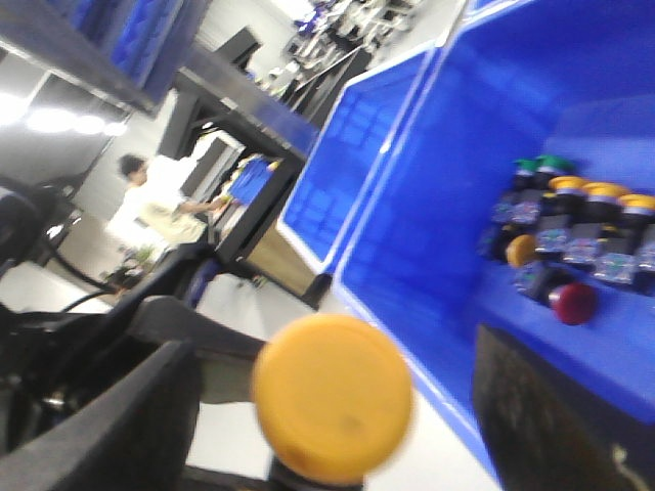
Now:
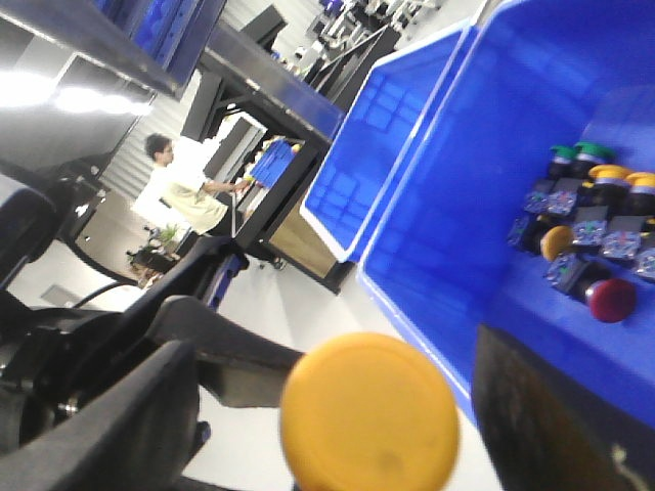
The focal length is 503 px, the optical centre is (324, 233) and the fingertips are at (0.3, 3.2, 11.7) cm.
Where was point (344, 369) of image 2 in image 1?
[311, 344]
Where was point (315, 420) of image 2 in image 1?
[285, 389]
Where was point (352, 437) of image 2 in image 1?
[318, 402]
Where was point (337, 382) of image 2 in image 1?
[304, 355]
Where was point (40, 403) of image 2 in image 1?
[27, 397]
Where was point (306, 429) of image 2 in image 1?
[277, 397]
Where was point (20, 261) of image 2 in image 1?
[5, 263]
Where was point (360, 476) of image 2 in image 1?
[326, 436]
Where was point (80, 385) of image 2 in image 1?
[65, 379]
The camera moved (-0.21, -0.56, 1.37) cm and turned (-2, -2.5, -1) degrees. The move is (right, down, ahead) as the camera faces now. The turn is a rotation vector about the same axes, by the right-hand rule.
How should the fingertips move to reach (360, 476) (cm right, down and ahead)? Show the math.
Match in image 1: (326, 436)
Lens distortion: small
Corrected for the turn = (326, 436) rotated by (2, 2.5, 1) degrees = (344, 416)
Parallax in y = 416 - 476 = -60 px
Pixels from centre = 416 - 233 = 183 px
Depth = (focal length * move down - pixels from centre * move ahead) / parallax = (503 * (-0.56) - 183 * 1.37) / (-60) = (-281.68 - 250.71) / (-60) = -532.39 / (-60) = 8.9 cm
Right of the camera = (x - centre x) * depth / focal length = (360 - 324) * 8.9 / 503 = 0.6 cm
Down from the camera = (y - centre y) * depth / focal length = (476 - 233) * 8.9 / 503 = 4.3 cm
From the fingertips = (right, down, depth) - fingertips = (0.6, 4.3, 8.9) - (0.3, 3.2, 11.7) = (0.3, 1.1, -2.8) cm
Between the fingers? maybe
